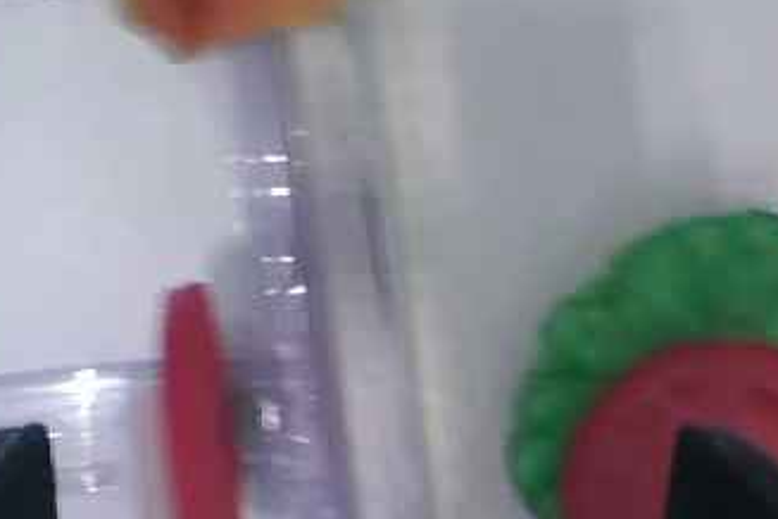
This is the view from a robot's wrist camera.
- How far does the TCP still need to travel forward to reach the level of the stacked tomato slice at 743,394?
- 16.0 cm.
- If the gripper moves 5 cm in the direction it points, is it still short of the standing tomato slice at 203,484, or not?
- Yes.
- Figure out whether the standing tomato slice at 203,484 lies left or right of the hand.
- Left.
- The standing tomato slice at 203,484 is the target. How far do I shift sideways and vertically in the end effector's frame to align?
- 3.1 cm left, then 7.7 cm down.
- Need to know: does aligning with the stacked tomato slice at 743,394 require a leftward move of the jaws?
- No.
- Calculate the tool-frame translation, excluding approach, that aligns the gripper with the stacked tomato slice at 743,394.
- 10.3 cm right, then 8.7 cm down.
